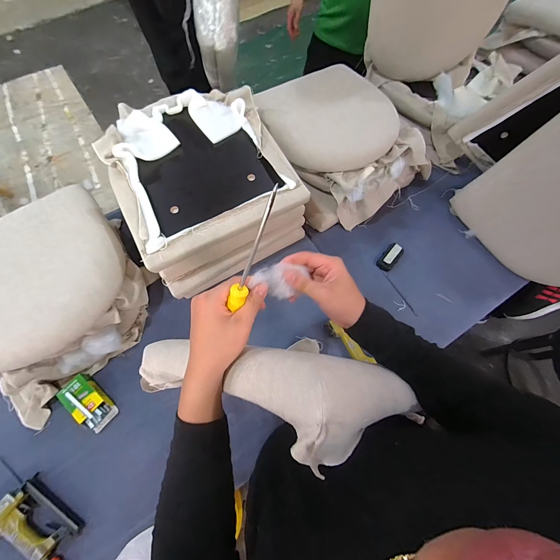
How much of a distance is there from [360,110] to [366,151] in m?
0.151

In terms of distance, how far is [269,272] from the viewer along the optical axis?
37.0 cm

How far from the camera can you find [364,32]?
3.545ft

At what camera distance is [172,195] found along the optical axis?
0.707m

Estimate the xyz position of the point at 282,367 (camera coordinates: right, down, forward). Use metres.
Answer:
(0.003, 0.096, 0.296)

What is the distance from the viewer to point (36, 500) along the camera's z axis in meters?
0.657

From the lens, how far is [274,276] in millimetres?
376

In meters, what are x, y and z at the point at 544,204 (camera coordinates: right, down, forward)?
(0.861, -0.246, 0.879)

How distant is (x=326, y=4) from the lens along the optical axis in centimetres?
118.3

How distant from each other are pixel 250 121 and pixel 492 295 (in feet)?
2.988

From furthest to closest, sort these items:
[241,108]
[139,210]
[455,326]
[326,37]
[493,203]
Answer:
[326,37]
[493,203]
[455,326]
[241,108]
[139,210]

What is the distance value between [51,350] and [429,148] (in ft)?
4.661

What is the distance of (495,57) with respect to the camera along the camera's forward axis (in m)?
1.111

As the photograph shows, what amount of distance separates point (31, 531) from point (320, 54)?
1.980 m

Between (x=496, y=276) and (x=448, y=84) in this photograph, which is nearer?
(x=496, y=276)

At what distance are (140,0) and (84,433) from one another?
1.617 meters

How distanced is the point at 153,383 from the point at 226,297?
1.060 feet

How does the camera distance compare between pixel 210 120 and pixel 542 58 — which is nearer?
pixel 210 120

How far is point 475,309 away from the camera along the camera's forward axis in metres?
0.842

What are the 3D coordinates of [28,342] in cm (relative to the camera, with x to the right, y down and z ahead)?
(-55.2, 13.7, 59.2)

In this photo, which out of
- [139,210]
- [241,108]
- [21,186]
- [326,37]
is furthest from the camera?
[21,186]

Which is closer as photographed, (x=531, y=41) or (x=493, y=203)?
(x=493, y=203)

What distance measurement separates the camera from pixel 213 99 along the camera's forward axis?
78.9 centimetres
